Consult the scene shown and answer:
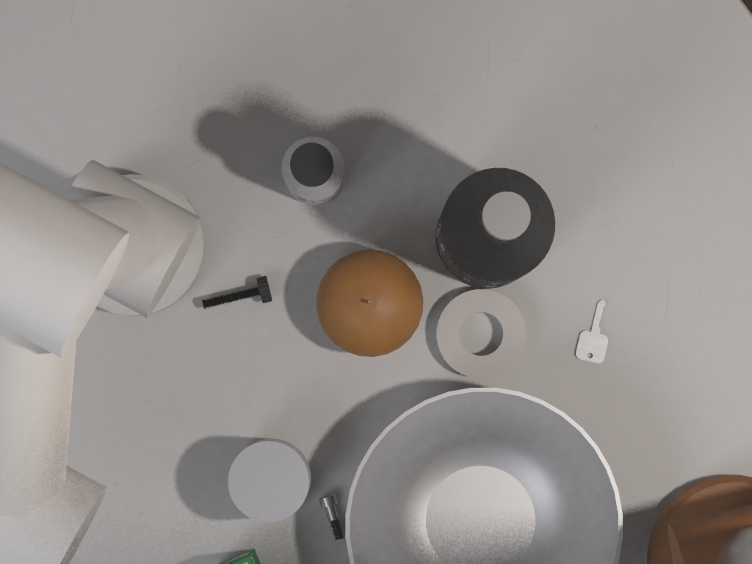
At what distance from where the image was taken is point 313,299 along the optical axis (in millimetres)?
2046

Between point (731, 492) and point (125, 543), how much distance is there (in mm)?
441

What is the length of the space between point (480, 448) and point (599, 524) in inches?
4.13

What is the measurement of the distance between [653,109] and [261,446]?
0.381m

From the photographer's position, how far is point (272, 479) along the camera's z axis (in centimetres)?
197.5

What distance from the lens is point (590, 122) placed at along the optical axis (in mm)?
2050

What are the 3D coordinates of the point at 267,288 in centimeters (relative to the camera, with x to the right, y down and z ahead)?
(-7.9, 0.5, 202.7)

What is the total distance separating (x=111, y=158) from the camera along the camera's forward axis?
204.9 cm

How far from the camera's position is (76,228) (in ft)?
4.919

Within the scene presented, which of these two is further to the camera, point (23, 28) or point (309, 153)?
point (23, 28)

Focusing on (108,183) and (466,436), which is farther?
(466,436)

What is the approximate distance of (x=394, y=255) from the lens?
2.006m

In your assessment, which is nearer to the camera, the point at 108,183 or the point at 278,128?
the point at 108,183

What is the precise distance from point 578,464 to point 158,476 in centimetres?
30.7

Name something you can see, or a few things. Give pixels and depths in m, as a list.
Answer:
- bottle [313, 170]: 1.928 m

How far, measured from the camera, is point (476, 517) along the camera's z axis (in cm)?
203.7

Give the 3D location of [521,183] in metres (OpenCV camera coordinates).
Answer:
(0.096, -0.065, 1.844)

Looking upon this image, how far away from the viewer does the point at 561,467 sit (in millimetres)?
2020
